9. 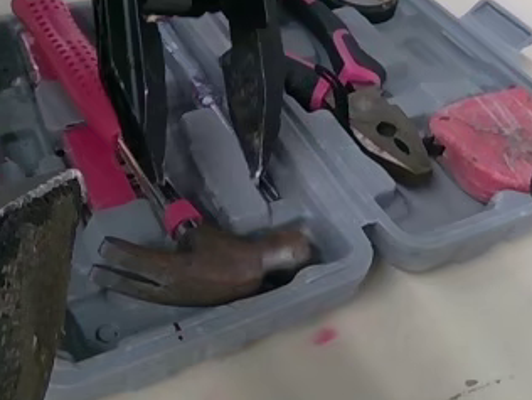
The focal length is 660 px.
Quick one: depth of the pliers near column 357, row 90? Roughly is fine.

11 inches

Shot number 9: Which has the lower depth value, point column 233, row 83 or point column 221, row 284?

point column 221, row 284

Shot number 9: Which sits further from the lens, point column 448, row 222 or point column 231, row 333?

point column 448, row 222

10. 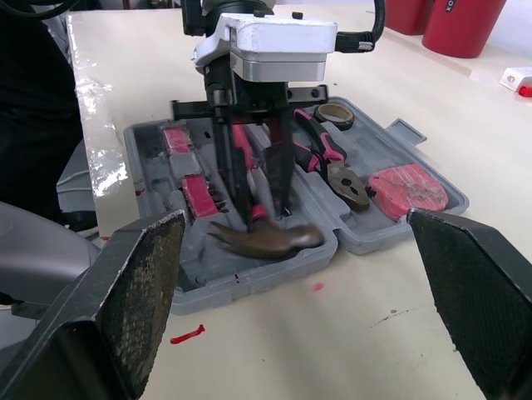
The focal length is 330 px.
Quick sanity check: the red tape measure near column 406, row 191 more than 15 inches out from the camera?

no

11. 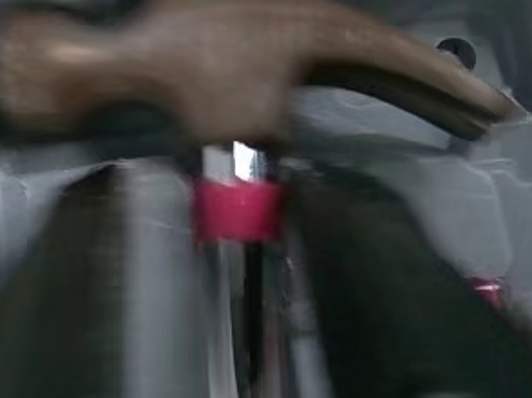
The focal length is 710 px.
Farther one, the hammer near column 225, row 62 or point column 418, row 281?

the hammer near column 225, row 62

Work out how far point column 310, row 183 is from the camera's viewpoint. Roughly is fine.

4 inches

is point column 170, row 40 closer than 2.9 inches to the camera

no

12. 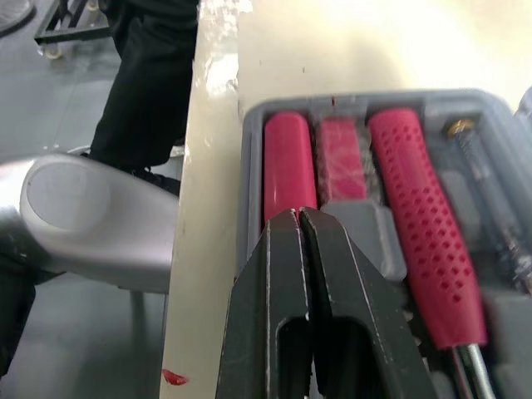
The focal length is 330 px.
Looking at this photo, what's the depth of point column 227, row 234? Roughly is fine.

5 inches

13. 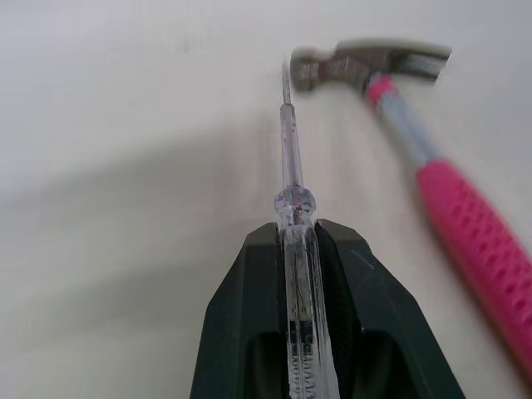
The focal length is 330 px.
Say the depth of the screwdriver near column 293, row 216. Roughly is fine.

4 inches

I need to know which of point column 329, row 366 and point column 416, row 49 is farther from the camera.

point column 416, row 49

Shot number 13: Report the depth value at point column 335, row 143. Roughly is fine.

5 inches

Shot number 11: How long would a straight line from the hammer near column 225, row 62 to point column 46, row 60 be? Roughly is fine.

1 inch

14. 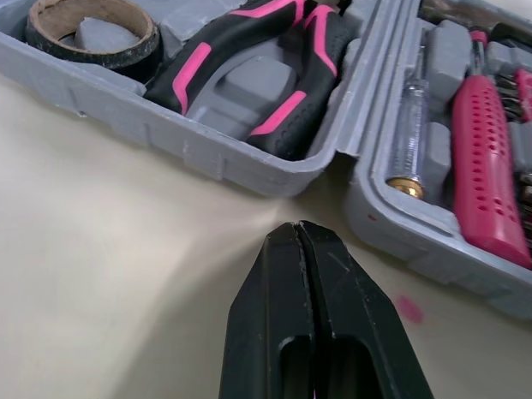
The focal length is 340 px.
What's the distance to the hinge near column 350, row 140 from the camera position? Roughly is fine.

4 inches

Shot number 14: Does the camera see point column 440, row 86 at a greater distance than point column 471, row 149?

yes

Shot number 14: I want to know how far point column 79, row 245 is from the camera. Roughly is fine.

3 inches

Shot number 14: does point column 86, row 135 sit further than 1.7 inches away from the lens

yes

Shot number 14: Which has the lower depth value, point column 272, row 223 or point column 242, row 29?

point column 272, row 223

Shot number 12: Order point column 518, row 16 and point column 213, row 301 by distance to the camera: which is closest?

point column 213, row 301

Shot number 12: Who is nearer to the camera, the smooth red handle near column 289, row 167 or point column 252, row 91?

the smooth red handle near column 289, row 167

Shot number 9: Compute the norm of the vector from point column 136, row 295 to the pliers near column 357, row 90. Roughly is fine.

5 inches

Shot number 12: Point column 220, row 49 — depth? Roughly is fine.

8 inches

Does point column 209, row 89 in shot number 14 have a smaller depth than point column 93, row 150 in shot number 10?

yes

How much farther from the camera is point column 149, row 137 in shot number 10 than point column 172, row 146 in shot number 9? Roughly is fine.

2 inches

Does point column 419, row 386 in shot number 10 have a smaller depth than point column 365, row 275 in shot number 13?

no

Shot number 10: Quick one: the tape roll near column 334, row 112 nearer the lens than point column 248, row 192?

no

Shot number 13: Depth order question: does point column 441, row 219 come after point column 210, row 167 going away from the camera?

no

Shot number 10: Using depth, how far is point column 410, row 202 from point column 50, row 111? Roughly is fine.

36 inches

